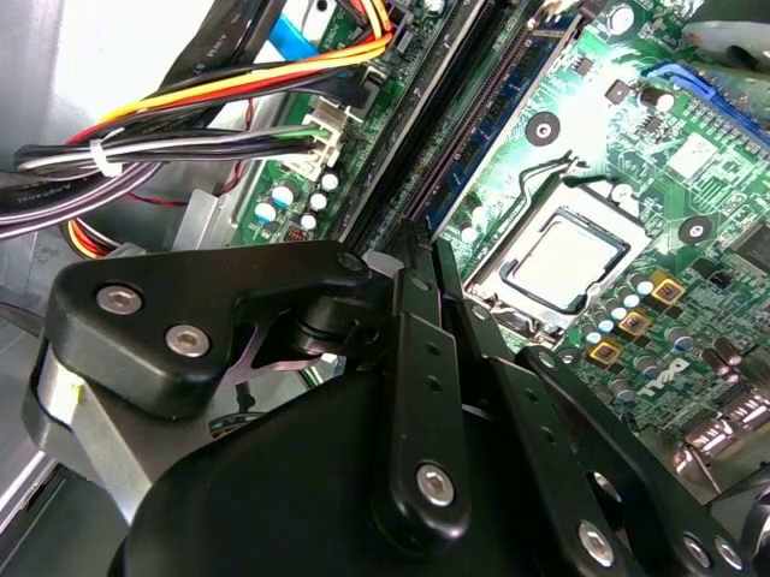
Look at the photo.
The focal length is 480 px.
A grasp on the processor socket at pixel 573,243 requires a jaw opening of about 57 millimetres.
